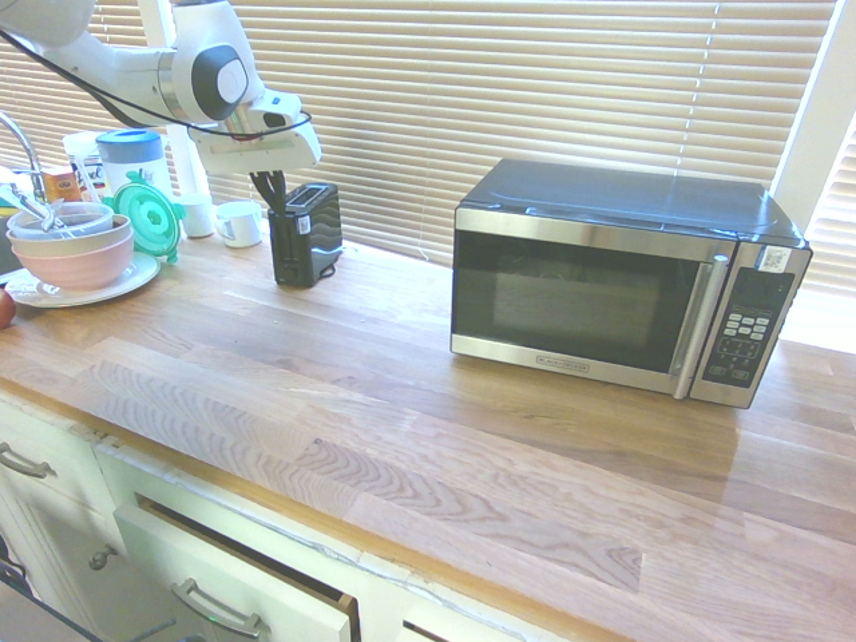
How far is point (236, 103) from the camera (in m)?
0.698
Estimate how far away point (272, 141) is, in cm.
82.8
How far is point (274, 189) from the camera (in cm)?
90.1
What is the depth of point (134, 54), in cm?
66.5
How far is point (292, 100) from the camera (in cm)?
80.1
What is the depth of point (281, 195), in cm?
91.0
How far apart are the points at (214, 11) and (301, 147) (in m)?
0.211
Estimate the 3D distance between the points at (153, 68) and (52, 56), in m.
0.111
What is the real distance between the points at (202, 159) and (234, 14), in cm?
23.9
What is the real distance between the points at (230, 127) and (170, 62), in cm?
14.4
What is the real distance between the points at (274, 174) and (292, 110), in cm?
12.8
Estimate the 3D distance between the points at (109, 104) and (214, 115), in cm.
13.6
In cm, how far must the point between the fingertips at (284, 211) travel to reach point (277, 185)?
6.5
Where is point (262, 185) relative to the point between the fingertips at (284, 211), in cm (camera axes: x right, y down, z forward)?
-2.2, -3.4, -5.3
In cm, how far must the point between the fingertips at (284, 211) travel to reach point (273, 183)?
6.7
